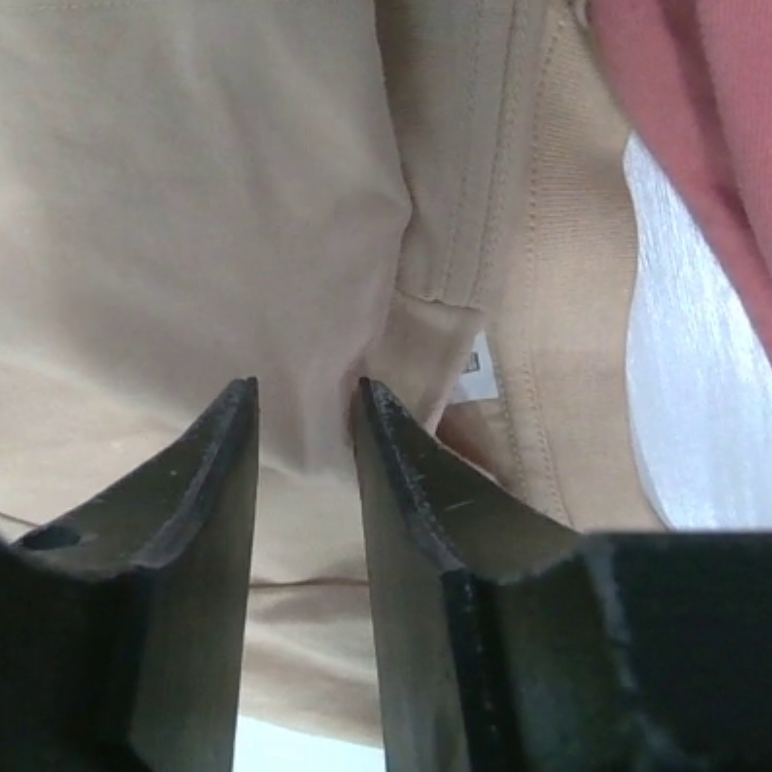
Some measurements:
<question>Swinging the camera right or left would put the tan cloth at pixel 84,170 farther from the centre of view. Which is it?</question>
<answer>Right</answer>
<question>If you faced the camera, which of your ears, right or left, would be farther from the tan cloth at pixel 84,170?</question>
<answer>Left</answer>
